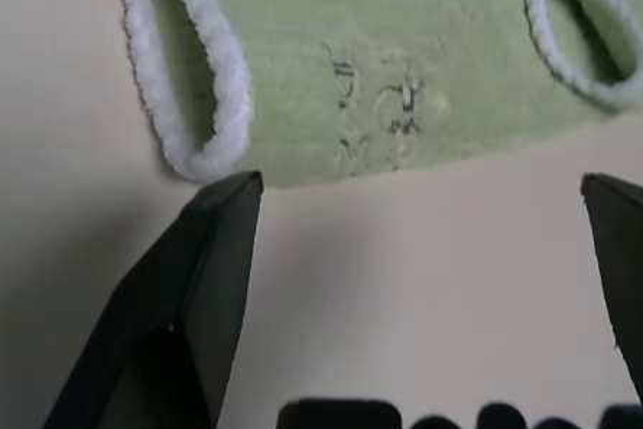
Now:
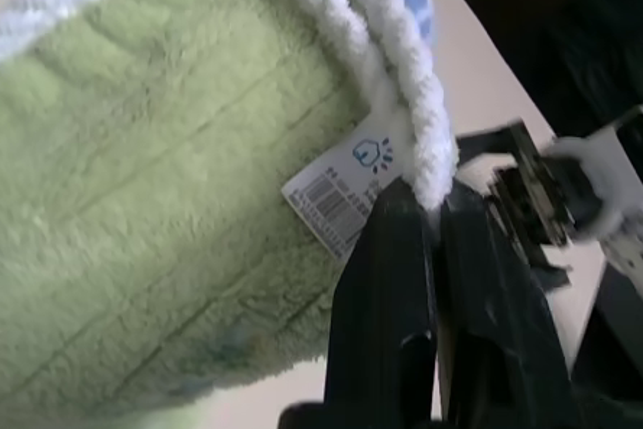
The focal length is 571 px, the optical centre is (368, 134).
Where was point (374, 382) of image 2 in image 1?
on the gripper
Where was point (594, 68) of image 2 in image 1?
out of view
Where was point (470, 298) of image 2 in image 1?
on the gripper
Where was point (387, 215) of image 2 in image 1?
on the gripper
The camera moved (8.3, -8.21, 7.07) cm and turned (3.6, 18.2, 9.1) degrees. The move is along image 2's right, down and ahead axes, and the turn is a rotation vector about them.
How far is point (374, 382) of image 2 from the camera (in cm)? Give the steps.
Same point in image 1: it moves with the camera, so can't triangulate
Estimated depth ≈ 6.8 cm
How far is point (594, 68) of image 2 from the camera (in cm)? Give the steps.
Same point in image 1: out of view, so can't triangulate
Estimated depth ≈ 114.1 cm
